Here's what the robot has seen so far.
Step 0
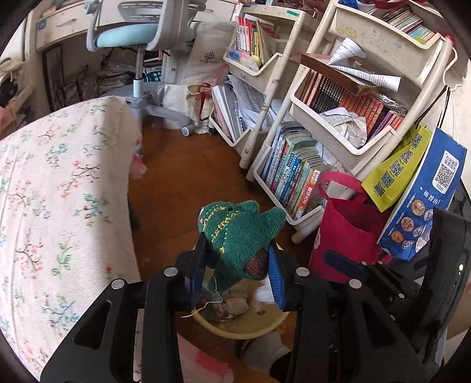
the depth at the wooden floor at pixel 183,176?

About 70.2 cm

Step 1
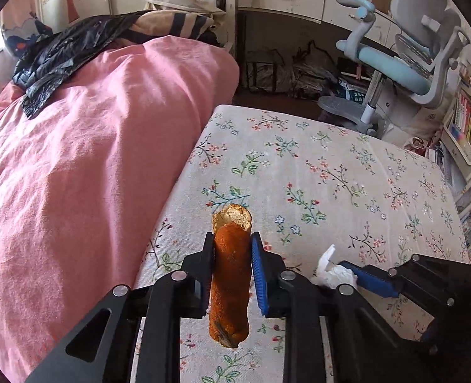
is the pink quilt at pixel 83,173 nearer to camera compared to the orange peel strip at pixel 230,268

No

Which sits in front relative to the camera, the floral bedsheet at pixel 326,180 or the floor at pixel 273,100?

The floral bedsheet

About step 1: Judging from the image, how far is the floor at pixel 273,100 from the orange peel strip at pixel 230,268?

About 119.2 cm

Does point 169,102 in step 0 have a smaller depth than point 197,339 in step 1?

No

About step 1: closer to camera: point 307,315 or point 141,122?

Point 307,315

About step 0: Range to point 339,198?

About 42.2 cm

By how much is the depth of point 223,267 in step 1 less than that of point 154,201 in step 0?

50.4 cm

